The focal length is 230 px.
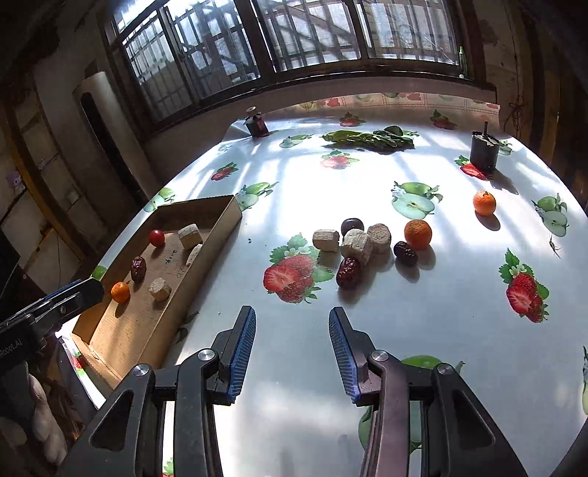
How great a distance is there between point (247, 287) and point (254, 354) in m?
0.079

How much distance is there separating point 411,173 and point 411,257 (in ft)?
0.636

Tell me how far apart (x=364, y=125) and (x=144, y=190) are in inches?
73.36

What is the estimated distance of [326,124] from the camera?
0.572 meters

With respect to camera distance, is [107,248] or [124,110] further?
[124,110]

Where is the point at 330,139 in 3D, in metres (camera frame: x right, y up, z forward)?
(0.088, 0.248, 0.441)

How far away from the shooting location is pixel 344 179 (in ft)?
1.118

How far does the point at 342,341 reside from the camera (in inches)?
3.50

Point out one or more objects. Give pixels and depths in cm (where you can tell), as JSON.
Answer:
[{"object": "tangerine", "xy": [418, 232], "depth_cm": 20.3}, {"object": "glossy fruit-print cloth", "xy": [422, 294], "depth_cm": 18.2}, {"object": "dark jar", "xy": [484, 153]}]

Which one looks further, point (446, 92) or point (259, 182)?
point (446, 92)

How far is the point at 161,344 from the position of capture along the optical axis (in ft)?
0.644

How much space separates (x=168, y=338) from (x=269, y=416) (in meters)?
0.136

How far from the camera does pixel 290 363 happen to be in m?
0.174

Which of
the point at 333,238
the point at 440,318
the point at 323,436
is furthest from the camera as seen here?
the point at 333,238

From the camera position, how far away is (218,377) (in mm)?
71

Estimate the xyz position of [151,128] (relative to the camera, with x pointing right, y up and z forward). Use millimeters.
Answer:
(-1324, 1191, 1611)

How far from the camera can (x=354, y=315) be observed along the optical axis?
0.190 metres

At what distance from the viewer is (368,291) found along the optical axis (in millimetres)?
201
